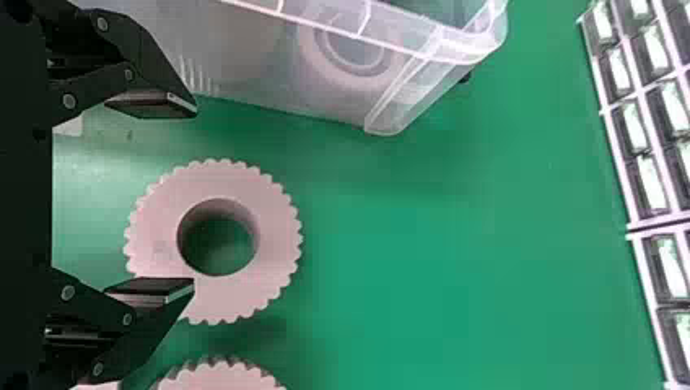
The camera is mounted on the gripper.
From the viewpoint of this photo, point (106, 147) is 257 mm away.
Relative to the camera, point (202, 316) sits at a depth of 203 mm.
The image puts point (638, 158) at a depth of 423 mm.
